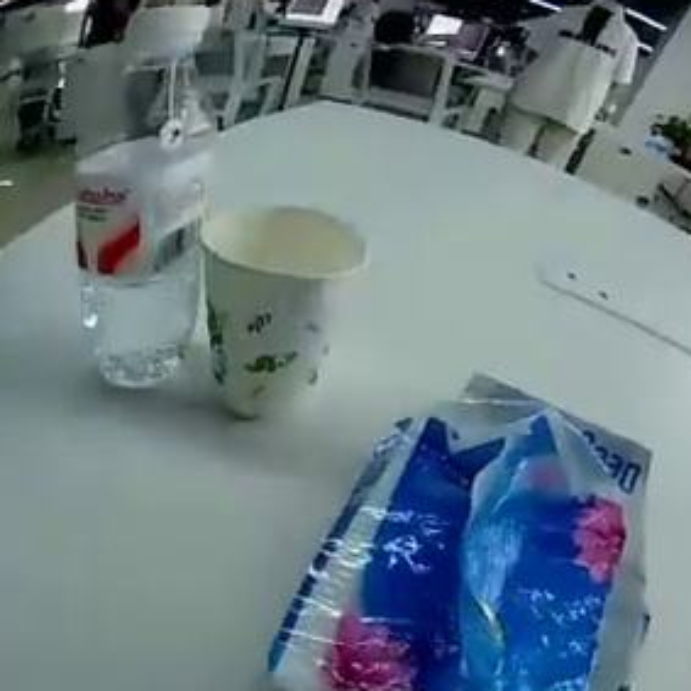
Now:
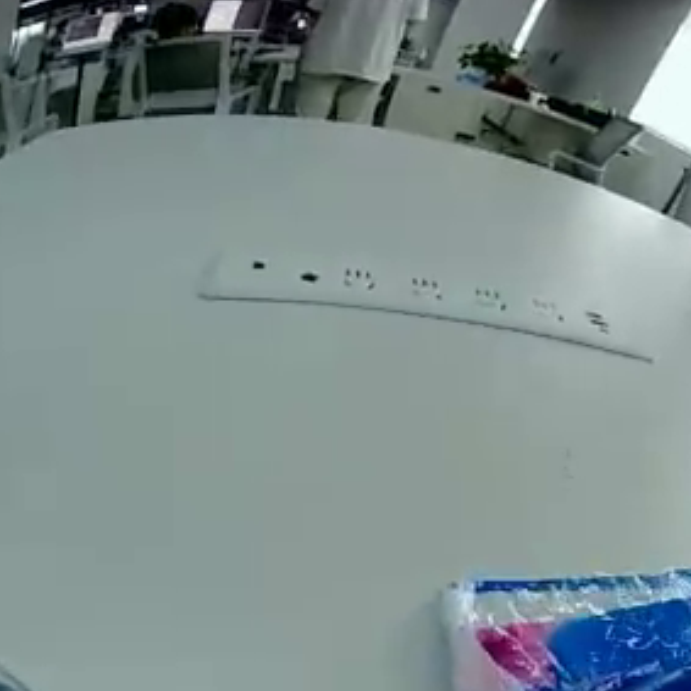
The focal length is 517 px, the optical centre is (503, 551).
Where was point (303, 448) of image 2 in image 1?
[619, 379]
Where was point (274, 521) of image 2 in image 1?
[611, 402]
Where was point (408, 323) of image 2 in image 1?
[658, 342]
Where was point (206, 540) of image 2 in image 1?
[580, 396]
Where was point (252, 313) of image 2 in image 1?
[577, 304]
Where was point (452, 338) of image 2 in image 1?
[681, 358]
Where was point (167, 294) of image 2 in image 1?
[521, 272]
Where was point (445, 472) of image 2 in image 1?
[683, 416]
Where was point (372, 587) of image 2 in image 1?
[655, 444]
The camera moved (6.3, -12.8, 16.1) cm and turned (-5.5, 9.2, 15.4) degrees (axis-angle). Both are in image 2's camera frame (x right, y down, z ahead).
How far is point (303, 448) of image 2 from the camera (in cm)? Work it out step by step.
Same point in image 1: (619, 379)
Lens distortion: too large to triangulate
Depth by eye ≈ 18.1 cm
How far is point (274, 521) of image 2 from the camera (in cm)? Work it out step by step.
Same point in image 1: (611, 402)
Lens distortion: too large to triangulate
Depth by eye ≈ 16.0 cm
